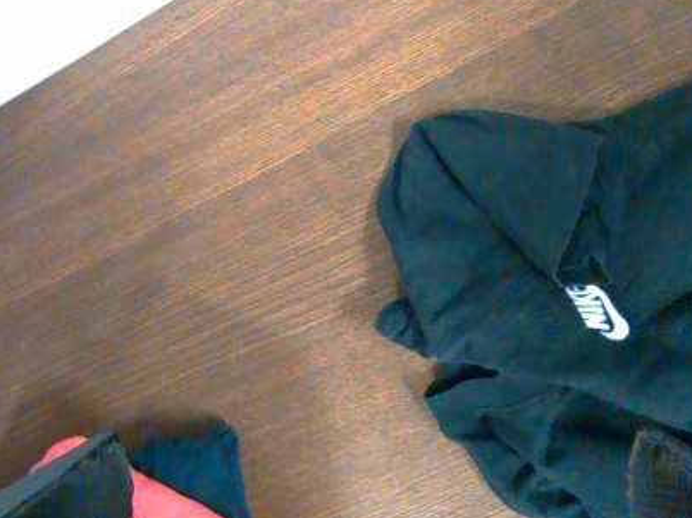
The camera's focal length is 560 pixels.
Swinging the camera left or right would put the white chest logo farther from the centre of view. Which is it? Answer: left
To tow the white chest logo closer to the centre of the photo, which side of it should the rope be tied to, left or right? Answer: left
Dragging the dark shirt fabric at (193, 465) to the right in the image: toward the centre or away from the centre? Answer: toward the centre
